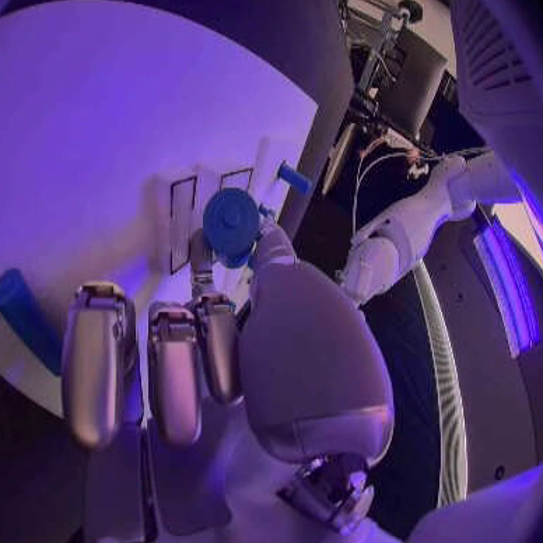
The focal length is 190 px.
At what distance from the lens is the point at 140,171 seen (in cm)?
7.3

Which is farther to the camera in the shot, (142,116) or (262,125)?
(262,125)

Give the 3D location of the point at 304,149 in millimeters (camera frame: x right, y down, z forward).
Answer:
(63, -174, 311)

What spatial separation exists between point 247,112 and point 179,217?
0.279 feet

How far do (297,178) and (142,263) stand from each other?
0.611 ft

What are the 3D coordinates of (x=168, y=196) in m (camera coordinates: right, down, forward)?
(-0.054, -0.033, 0.088)

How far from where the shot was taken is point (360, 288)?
31.2 cm

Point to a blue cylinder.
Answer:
(24, 314)

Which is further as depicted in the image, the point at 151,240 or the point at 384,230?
the point at 384,230

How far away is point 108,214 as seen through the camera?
6.6 cm

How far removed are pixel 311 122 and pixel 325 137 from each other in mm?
182

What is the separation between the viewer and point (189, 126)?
8.8 centimetres

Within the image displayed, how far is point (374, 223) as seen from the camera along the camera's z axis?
13.85 inches

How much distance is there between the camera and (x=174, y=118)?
3.00 inches

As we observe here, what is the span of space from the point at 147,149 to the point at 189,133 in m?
0.03

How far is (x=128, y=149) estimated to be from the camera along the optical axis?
0.06m

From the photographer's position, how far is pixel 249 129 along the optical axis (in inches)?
5.48

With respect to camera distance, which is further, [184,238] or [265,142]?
[265,142]
